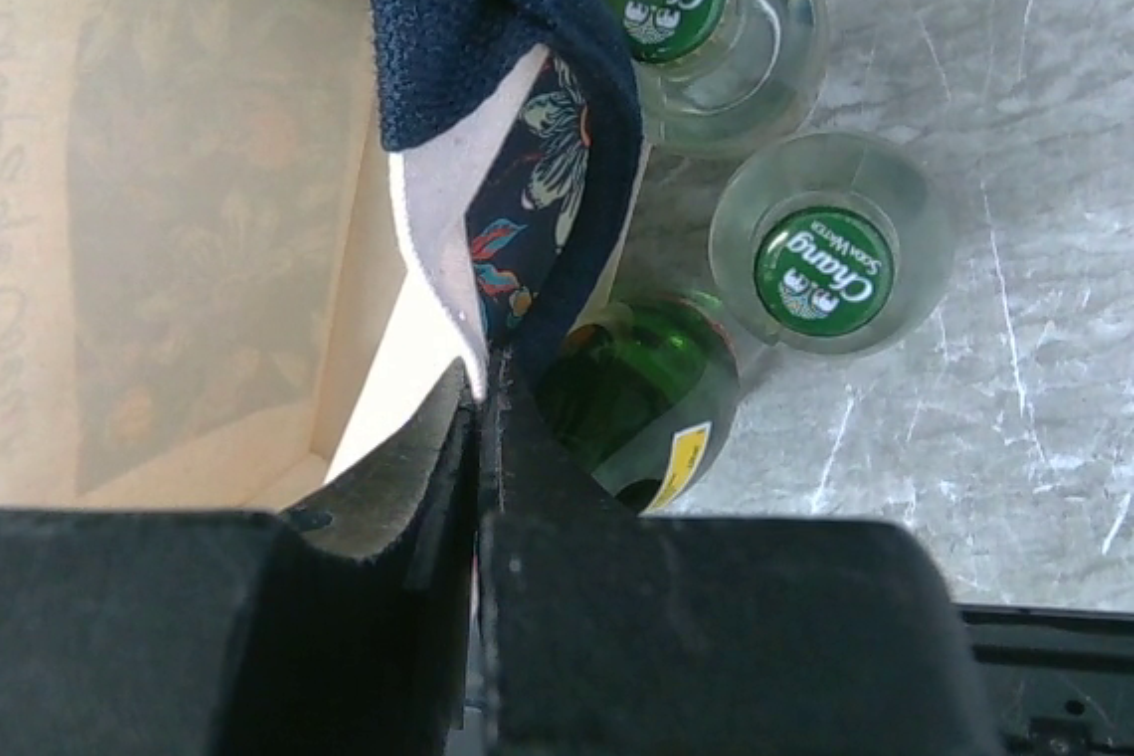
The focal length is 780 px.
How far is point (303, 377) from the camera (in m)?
0.391
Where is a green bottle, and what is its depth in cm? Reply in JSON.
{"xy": [641, 392], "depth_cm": 24.2}
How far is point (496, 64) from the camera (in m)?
0.110
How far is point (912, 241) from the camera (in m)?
0.177
